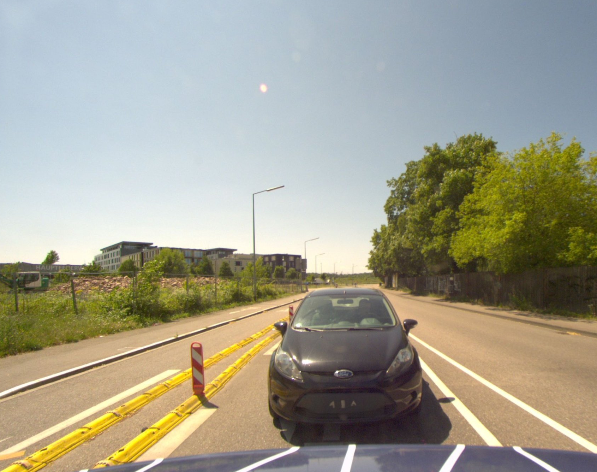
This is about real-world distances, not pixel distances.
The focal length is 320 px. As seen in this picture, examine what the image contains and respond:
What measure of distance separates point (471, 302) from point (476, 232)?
5.49 meters

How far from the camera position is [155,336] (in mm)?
10687

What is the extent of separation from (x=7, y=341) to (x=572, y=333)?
49.0ft

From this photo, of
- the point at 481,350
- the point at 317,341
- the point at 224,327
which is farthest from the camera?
the point at 224,327

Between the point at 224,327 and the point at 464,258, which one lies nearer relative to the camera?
the point at 224,327

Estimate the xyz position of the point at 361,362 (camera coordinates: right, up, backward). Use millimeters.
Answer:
(631, -1247, -3003)

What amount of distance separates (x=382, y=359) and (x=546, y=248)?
44.2 feet

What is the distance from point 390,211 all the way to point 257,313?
22363 millimetres

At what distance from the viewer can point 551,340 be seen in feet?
26.0

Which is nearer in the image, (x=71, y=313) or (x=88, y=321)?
(x=88, y=321)

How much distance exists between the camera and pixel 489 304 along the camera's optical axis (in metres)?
17.4

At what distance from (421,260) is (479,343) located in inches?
913

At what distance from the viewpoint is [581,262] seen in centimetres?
1119

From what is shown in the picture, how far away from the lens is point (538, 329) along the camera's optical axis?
9919mm

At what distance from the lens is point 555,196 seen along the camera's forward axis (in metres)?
12.8

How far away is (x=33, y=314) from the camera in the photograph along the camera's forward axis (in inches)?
624

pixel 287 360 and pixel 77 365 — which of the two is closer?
pixel 287 360

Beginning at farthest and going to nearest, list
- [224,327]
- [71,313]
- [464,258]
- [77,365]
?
[464,258] > [71,313] > [224,327] > [77,365]

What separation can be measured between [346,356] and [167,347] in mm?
7312

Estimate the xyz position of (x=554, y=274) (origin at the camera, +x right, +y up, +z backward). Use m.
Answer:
(11.37, -1.59, -12.52)

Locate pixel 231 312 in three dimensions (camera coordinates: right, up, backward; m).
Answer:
(-3.58, -4.30, -18.39)

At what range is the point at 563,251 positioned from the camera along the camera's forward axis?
13.4 m

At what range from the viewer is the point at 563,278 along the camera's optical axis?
470 inches
